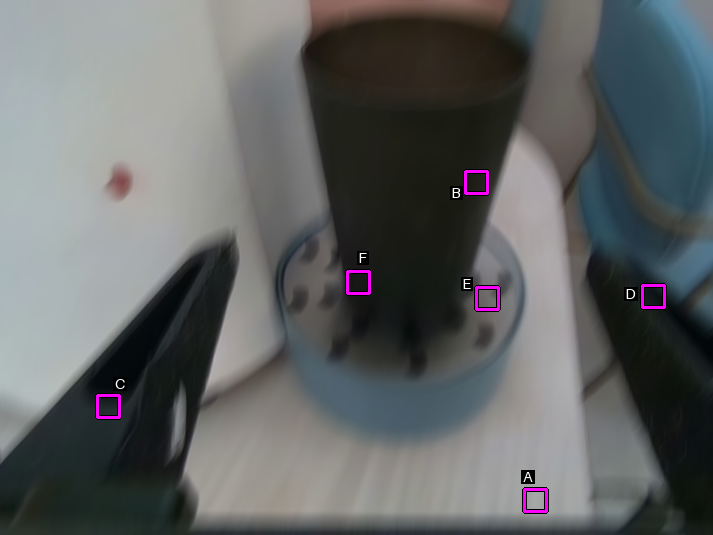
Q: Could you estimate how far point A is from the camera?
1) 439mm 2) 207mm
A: 2)
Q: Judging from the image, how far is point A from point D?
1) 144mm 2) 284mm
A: 1)
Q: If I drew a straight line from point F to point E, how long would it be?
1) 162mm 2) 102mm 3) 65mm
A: 3)
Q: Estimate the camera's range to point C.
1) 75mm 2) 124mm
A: 1)
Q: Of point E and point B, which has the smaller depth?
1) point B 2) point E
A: 1)
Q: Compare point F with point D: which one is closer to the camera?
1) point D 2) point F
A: 1)
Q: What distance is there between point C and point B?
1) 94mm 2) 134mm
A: 2)
